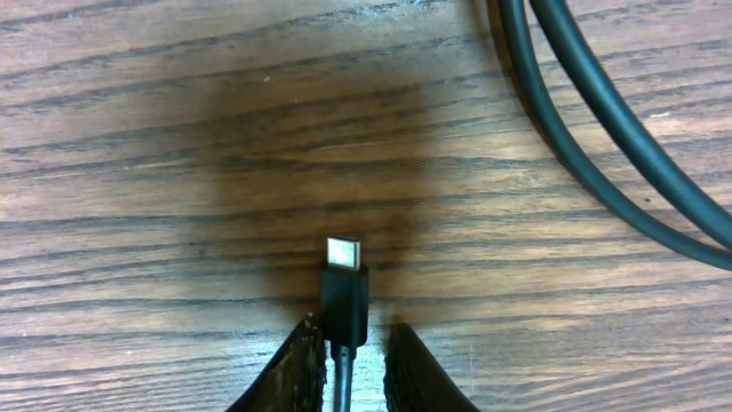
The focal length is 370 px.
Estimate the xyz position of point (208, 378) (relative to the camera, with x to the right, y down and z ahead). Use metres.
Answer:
(-0.041, 0.047, 0.099)

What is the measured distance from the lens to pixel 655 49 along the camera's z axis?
0.08 metres

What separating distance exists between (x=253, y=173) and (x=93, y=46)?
0.132ft

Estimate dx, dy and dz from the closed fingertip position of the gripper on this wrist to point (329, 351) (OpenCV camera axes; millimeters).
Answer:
(-8, 4, 3)

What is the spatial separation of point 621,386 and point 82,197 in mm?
152

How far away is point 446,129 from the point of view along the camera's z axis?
0.274 ft

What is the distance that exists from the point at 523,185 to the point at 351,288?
4.8 centimetres

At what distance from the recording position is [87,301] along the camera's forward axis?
0.09 meters

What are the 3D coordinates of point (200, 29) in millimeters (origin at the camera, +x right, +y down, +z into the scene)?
(-33, -35, 74)

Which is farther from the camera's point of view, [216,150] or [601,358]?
[601,358]

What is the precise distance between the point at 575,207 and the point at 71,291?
125 mm

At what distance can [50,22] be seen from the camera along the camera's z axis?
0.239 ft

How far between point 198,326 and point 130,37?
6.8 centimetres

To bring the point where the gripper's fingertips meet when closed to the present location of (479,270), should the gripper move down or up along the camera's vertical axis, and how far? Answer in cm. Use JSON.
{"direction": "up", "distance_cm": 1.8}

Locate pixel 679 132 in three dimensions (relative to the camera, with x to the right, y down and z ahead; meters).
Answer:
(0.075, -0.017, 0.087)

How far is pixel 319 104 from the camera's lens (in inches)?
3.16

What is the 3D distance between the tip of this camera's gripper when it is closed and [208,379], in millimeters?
43

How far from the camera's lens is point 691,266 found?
0.321 feet

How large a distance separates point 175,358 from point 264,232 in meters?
0.04

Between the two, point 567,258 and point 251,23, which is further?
point 567,258

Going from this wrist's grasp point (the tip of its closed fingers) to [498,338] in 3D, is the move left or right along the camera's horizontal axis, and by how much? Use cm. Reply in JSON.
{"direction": "right", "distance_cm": 3.7}

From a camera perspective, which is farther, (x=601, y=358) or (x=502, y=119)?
(x=601, y=358)

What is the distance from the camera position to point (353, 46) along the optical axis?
0.253ft

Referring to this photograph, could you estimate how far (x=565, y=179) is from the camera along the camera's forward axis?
8.8cm

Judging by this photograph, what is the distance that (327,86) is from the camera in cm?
7.9
